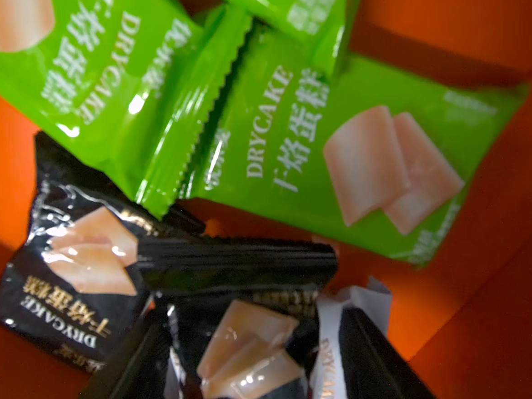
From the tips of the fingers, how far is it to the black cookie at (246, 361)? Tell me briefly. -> The black cookie at (246, 361) lies roughly 0.7 inches from the fingertips.
